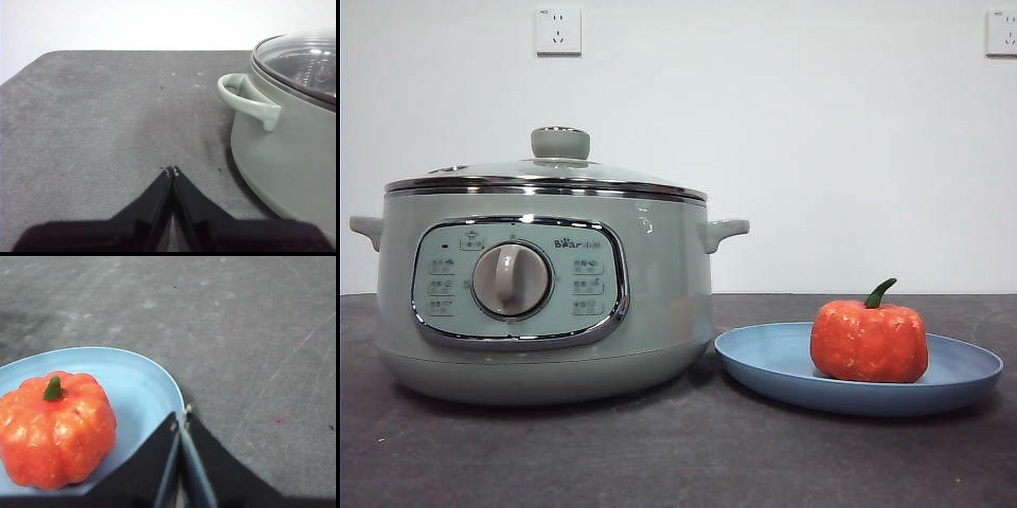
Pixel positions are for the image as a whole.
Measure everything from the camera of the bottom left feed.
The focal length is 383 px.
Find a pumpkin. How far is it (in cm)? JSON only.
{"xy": [55, 429], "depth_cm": 23.0}
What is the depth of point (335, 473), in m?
0.249
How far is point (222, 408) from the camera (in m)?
0.309
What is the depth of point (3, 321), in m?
0.470
